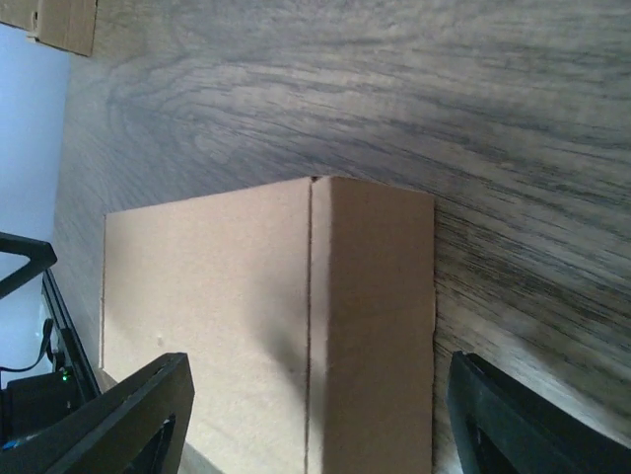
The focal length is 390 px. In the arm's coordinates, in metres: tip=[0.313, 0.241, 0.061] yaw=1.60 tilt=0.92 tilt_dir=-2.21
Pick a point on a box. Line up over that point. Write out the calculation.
Box: pixel (292, 286)
Where the gripper would land: (320, 376)
Gap right in the image ≈ -0.006 m
Gap up in the image ≈ 0.022 m
Image right, in the arm's axes = (cos(yaw), sin(yaw)) = (cos(1.60), sin(1.60)) = (-0.029, 1.000)
Image up, in the arm's axes = (-sin(yaw), cos(yaw)) = (-1.000, -0.029)
Move = gap right · image right + gap up · image up = -0.006 · (-0.029, 1.000) + 0.022 · (-1.000, -0.029) = (-0.022, -0.007) m
Target = tip + move = (0.313, 0.241) + (-0.022, -0.007) = (0.291, 0.234) m
Length of the move = √((-0.022)² + (-0.007)²) = 0.023 m
Lined up before moving (within 0.02 m)? 0.023 ≥ 0.02, so no
